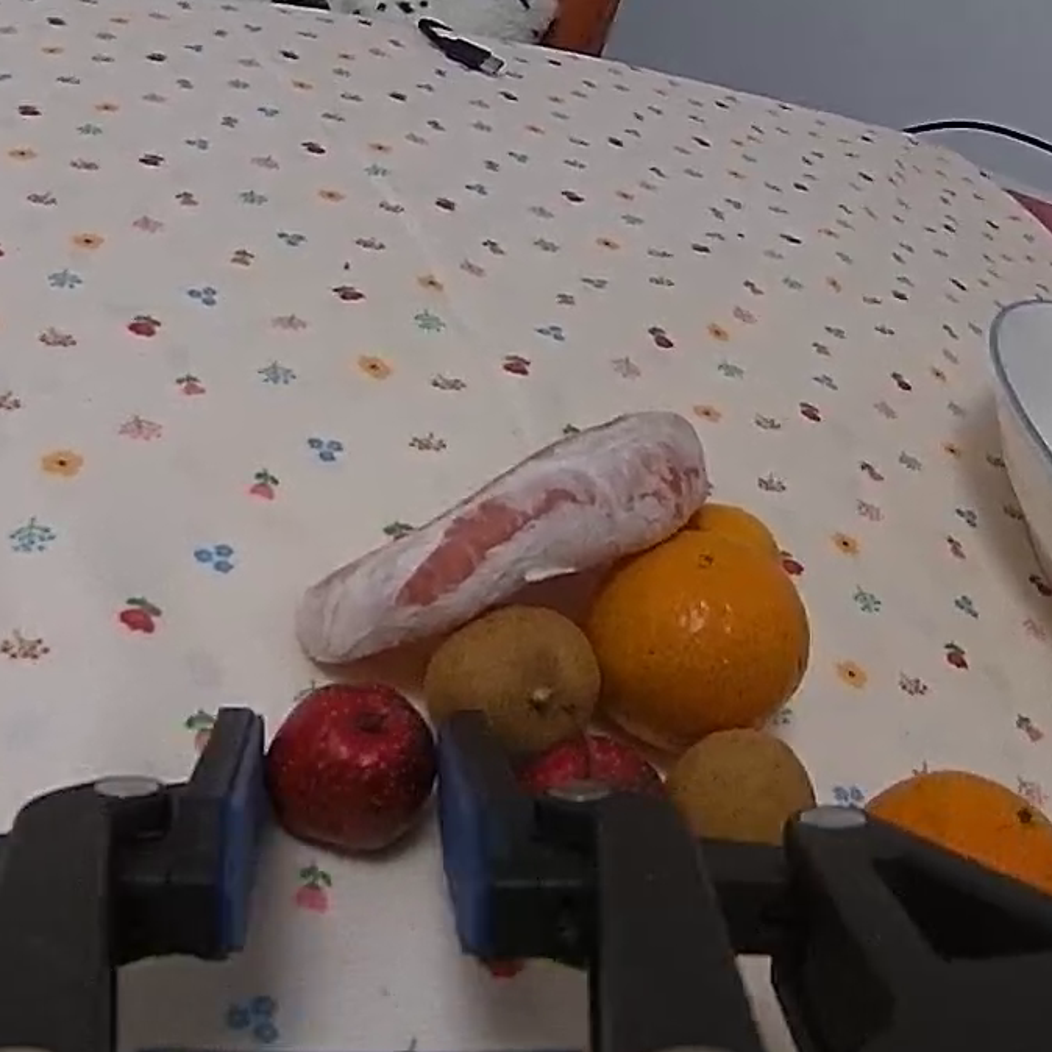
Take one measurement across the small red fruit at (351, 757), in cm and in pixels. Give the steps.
Actual size ≈ 2.5 cm
Edges: (351, 682), (351, 856)
Apparent size = 856 − 682 = 174 px
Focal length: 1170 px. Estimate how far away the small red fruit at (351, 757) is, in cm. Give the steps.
Distance = focal length × actual size ÷ apparent size = 1170 × 2.5 ÷ 174 = 16.8 cm
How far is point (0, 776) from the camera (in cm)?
16.0
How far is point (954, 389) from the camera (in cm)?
34.3
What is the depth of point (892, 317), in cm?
37.3
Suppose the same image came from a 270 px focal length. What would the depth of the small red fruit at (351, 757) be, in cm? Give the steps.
Distance = focal length × actual size ÷ apparent size = 270 × 2.5 ÷ 174 = 3.9 cm
